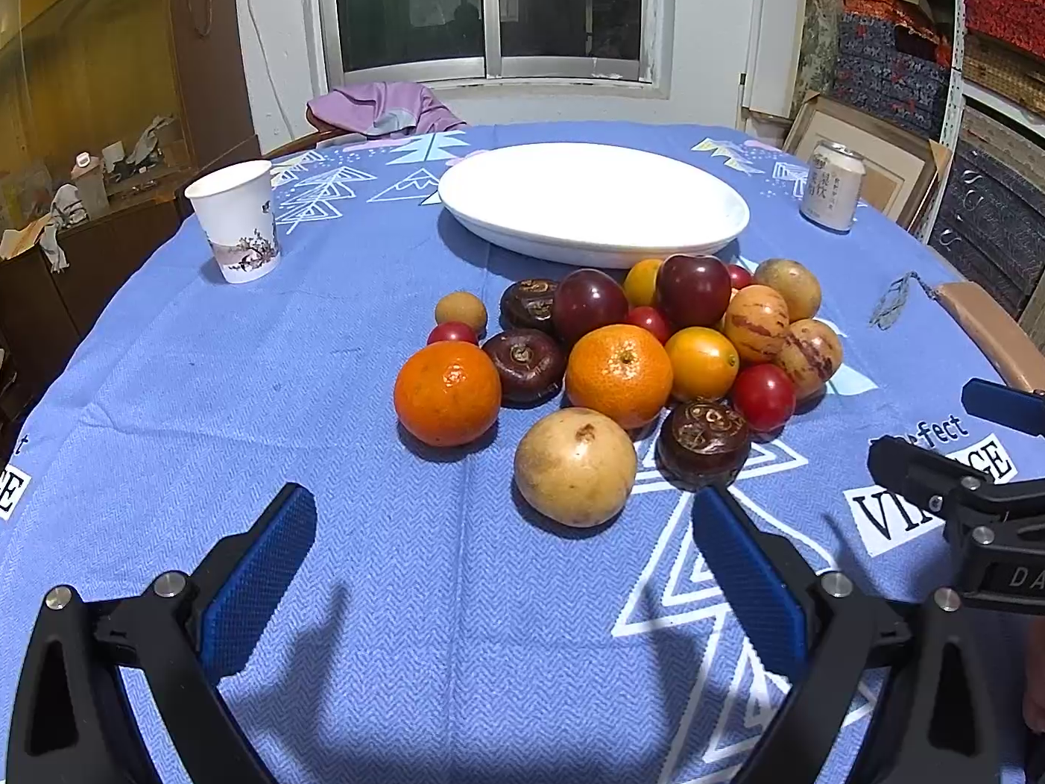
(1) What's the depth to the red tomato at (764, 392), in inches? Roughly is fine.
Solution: 7 inches.
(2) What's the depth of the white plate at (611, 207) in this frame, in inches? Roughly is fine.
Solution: That's 15 inches.
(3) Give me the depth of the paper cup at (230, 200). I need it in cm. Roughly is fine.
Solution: It's roughly 27 centimeters from the lens.
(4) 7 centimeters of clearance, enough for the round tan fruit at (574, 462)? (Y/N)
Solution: Y
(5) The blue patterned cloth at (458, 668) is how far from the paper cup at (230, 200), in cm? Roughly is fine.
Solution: That's roughly 32 centimeters.
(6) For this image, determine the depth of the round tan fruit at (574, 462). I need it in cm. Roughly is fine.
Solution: Roughly 15 centimeters.
